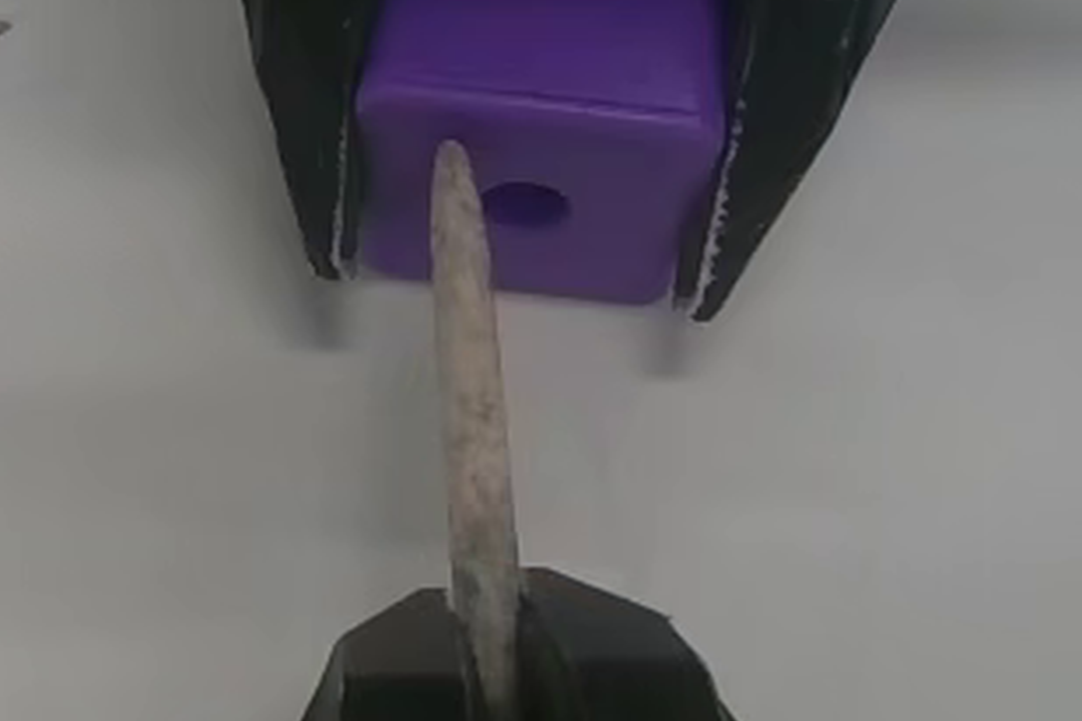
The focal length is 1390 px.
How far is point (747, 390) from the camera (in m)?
0.126
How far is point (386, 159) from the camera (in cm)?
11.5
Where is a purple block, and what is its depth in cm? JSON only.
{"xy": [548, 33], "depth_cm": 10.9}
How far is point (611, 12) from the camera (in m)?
0.110
